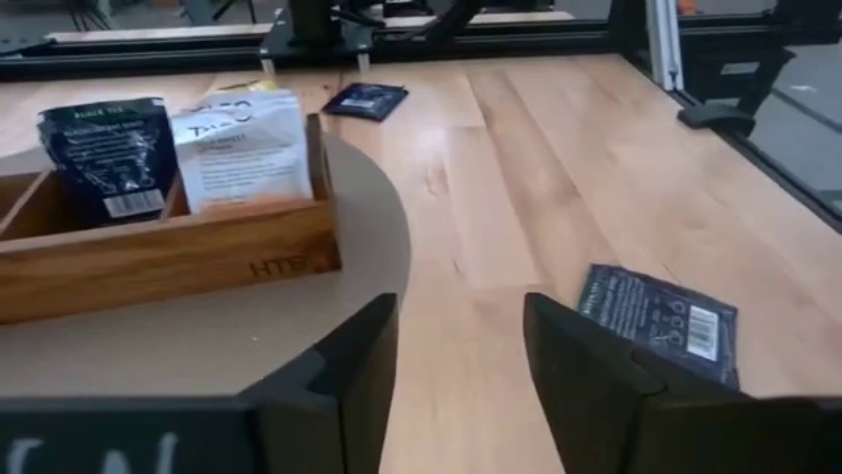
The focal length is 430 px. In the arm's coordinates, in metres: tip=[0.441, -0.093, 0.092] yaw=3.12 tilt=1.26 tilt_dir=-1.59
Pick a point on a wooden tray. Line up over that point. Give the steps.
Wooden tray: at (76, 269)
Spot straight below the gripper: below the image
Error right in the image ≈ -0.184 m
Error up in the image ≈ 0.082 m
Image right, in the arm's axes = (cos(yaw), sin(yaw)) = (cos(3.12), sin(3.12)) = (-1.000, 0.022)
Image up, in the arm's axes = (-sin(yaw), cos(yaw)) = (-0.022, -1.000)
Move = error right · image right + error up · image up = -0.184 · (-1.000, 0.022) + 0.082 · (-0.022, -1.000) = (0.182, -0.086) m
Goal = tip + move = (0.441, -0.093) + (0.182, -0.086) = (0.623, -0.179) m
Length of the move = √(0.182² + (-0.086)²) = 0.201 m
Lined up already (within 0.02 m)? 0.201 ≥ 0.02, so no
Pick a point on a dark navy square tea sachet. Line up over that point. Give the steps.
Dark navy square tea sachet: at (662, 315)
Spot straight below the gripper: below the image
Error right in the image ≈ 0.110 m
Error up in the image ≈ 0.072 m
Image right, in the arm's axes = (cos(yaw), sin(yaw)) = (cos(3.12), sin(3.12)) = (-1.000, 0.022)
Image up, in the arm's axes = (-sin(yaw), cos(yaw)) = (-0.022, -1.000)
Move = error right · image right + error up · image up = 0.110 · (-1.000, 0.022) + 0.072 · (-0.022, -1.000) = (-0.112, -0.070) m
Goal = tip + move = (0.441, -0.093) + (-0.112, -0.070) = (0.329, -0.163) m
Length of the move = √((-0.112)² + (-0.070)²) = 0.132 m
Lined up already (within 0.02 m)? 0.132 ≥ 0.02, so no
